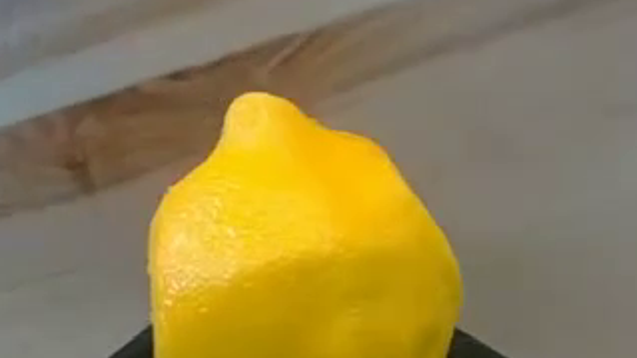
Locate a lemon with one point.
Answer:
(300, 319)

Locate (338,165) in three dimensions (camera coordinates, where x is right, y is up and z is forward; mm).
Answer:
(2, 2, 86)

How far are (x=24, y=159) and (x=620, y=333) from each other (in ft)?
0.39

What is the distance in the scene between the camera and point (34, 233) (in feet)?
0.37

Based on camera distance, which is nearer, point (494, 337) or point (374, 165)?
point (374, 165)

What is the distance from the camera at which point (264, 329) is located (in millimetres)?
78

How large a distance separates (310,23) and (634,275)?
0.08m

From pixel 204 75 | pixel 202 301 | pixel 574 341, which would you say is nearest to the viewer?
pixel 202 301

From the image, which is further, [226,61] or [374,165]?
[226,61]

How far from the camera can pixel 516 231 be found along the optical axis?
0.13 metres

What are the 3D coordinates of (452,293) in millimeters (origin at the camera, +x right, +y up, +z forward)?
(18, -16, 90)

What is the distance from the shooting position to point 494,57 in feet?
0.38

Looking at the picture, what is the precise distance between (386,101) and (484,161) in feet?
0.07

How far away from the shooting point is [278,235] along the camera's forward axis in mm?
79

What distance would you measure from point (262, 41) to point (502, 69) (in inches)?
1.64

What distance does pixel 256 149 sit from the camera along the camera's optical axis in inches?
3.37

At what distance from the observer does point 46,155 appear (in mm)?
110

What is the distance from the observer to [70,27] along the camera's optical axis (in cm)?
10.6
